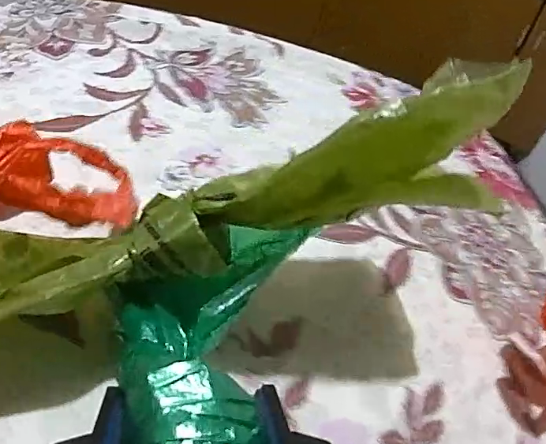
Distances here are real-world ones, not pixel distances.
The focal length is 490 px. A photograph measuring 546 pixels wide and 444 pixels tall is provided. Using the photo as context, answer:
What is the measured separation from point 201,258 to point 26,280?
4.9 centimetres

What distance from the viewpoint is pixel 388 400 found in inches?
6.77

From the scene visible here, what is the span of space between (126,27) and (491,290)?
0.305m

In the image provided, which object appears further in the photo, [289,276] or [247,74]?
[247,74]

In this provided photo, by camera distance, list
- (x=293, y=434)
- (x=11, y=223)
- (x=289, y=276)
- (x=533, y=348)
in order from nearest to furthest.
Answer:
1. (x=293, y=434)
2. (x=11, y=223)
3. (x=289, y=276)
4. (x=533, y=348)

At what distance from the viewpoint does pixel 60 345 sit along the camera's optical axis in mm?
138

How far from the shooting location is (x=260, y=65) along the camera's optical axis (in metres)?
0.359

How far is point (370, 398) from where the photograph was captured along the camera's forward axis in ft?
0.554

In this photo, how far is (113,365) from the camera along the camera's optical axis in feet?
0.461

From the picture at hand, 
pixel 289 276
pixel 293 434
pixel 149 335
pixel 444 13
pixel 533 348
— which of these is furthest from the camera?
pixel 444 13

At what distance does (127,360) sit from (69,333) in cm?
4.0

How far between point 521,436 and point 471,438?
0.113 ft

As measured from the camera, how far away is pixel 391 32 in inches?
63.58

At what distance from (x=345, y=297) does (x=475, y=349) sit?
0.073 m

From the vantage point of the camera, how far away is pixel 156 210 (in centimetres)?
13.0

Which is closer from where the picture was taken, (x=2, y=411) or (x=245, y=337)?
(x=2, y=411)

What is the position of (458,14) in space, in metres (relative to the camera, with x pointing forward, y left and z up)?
(1.576, -0.700, 0.767)

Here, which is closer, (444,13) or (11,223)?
(11,223)

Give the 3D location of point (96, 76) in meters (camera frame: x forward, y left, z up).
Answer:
(0.272, 0.103, 0.091)

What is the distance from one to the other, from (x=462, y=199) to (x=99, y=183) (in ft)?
0.481

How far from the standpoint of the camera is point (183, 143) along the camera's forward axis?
24.7cm

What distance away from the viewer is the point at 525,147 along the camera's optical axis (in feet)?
6.578

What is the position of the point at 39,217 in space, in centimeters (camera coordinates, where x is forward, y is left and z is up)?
(17.4, 9.0, 0.4)
